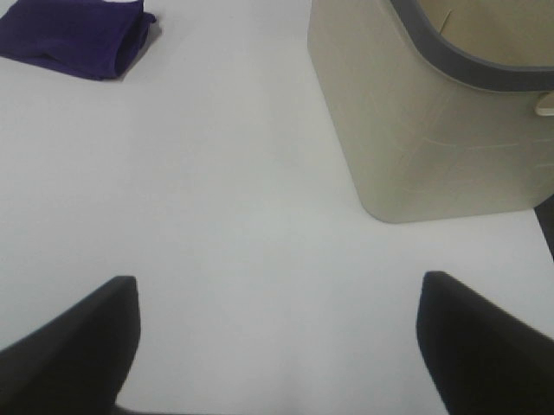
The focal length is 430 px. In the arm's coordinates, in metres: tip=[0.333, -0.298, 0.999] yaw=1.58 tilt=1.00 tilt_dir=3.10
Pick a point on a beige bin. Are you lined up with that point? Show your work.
Beige bin: pixel (433, 130)
Where the gripper would land if it went straight down: below the picture
Error right in the picture: about 0.122 m
Error up in the picture: about 0.168 m
Picture right, in the arm's axes = (cos(yaw), sin(yaw)) = (cos(1.58), sin(1.58)) = (-0.009, 1.000)
Picture up, in the arm's axes = (-sin(yaw), cos(yaw)) = (-1.000, -0.009)
Move = error right * picture right + error up * picture up = 0.122 * (-0.009, 1.000) + 0.168 * (-1.000, -0.009) = (-0.169, 0.120) m
New position = tip + move = (0.333, -0.298) + (-0.169, 0.120) = (0.164, -0.178) m
Distance to move = sqrt((-0.169)^2 + 0.120^2) = 0.207 m
Lined up (within 0.02 m)? 0.207 >= 0.02, so no
